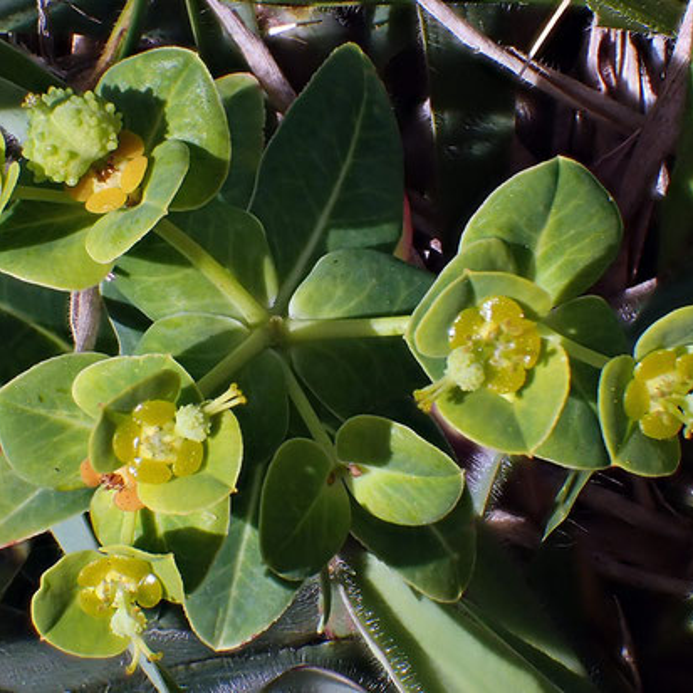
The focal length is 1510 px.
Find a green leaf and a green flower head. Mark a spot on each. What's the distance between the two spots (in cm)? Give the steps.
Green leaf: pixel (331, 170), depth ~ 11.4 cm
Green flower head: pixel (168, 437), depth ~ 9.5 cm
Difference across the image ~ 2.2 cm
Depth difference = 11.4 - 9.5 = 1.9 cm
Straight-line distance = sqrt(difference across the image**2 + depth difference**2) = sqrt(2.2**2 + 1.9**2) = 2.9 cm
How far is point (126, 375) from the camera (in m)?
0.097
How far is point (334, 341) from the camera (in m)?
0.108
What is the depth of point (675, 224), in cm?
12.3
